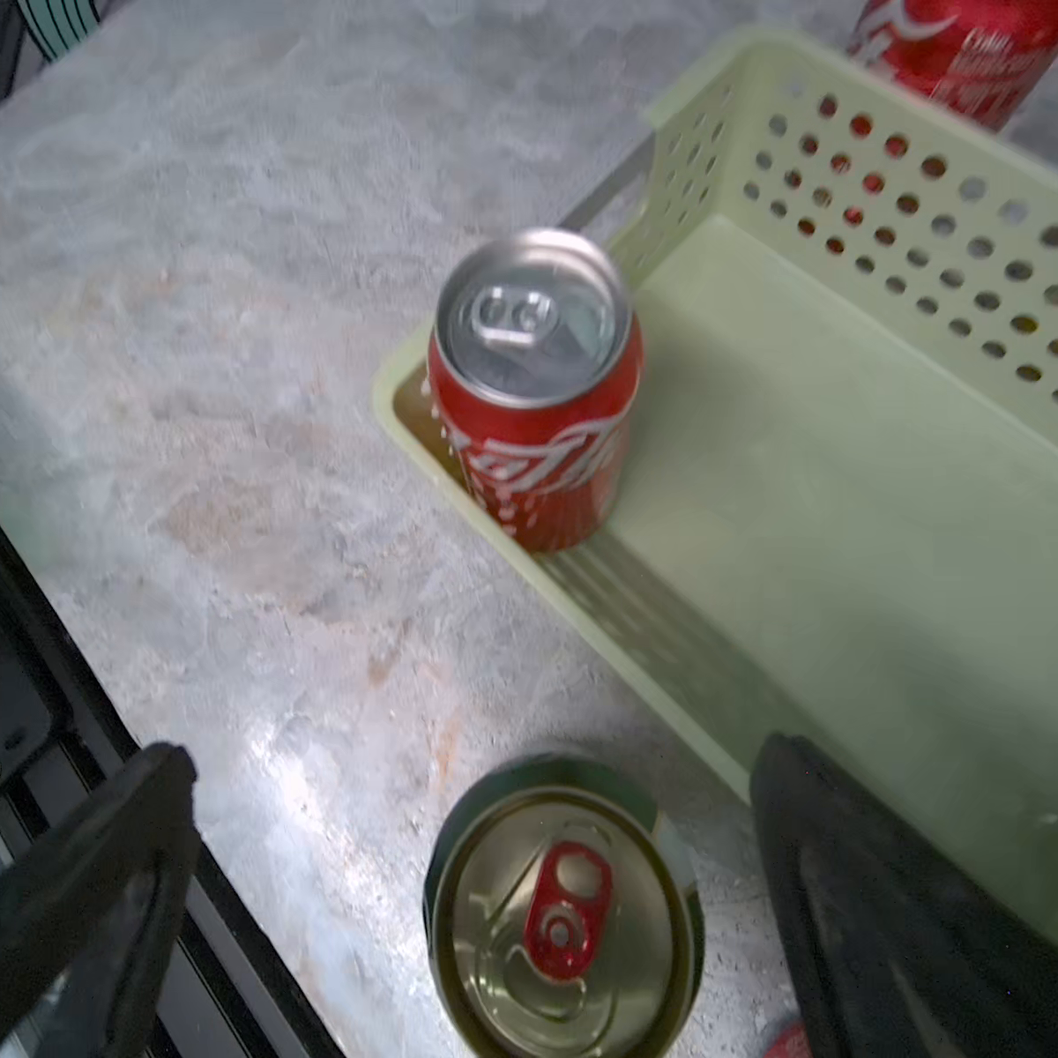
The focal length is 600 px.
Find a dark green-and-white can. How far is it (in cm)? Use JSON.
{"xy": [562, 901], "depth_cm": 15.7}
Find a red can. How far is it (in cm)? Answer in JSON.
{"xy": [538, 336], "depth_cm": 17.7}
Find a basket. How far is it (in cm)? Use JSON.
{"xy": [943, 548], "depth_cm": 24.9}
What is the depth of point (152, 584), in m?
0.29
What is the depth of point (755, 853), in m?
0.22
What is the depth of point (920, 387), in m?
0.27
